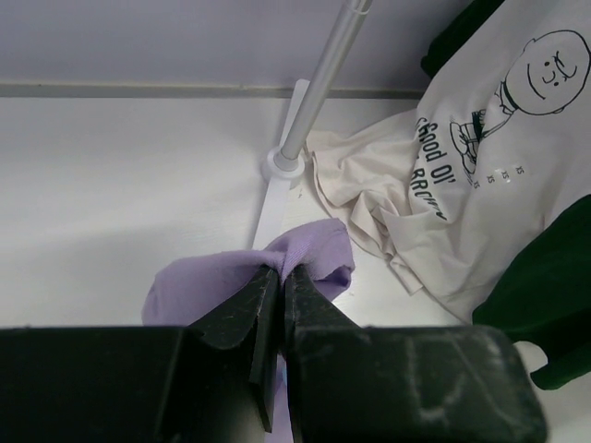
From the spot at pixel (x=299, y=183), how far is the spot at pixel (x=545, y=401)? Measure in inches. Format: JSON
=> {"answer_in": 17.1}
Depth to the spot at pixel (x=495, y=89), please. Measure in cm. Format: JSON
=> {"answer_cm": 47.3}
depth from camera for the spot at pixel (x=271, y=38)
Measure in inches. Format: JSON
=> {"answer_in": 21.1}
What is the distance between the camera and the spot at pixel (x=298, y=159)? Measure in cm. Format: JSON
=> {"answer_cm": 50.8}
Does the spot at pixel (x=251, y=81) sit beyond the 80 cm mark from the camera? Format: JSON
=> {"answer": false}
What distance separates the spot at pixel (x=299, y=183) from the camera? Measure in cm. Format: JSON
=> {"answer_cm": 52.3}
